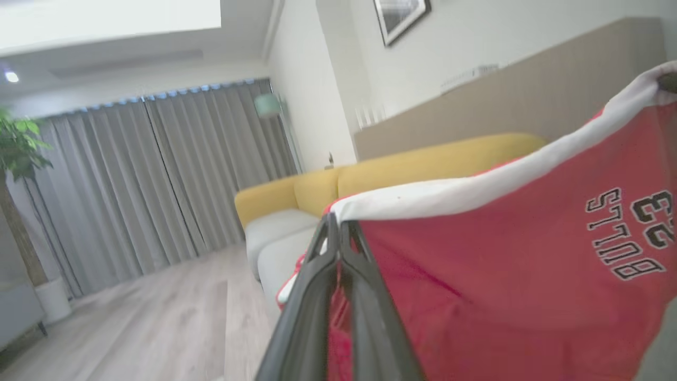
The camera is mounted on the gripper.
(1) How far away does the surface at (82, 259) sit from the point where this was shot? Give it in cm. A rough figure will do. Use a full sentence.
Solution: The surface at (82, 259) appears at a camera distance of 285 cm.
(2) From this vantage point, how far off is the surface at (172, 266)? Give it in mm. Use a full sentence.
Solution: Seen from the camera, the surface at (172, 266) lies at a depth of 3139 mm.
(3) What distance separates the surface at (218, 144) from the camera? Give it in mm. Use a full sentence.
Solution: In this image, the depth of the surface at (218, 144) is roughly 3391 mm.
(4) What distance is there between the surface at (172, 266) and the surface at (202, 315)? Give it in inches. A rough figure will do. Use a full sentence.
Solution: The actual distance between the surface at (172, 266) and the surface at (202, 315) is close to 75 in.
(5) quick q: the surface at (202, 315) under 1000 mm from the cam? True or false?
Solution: false
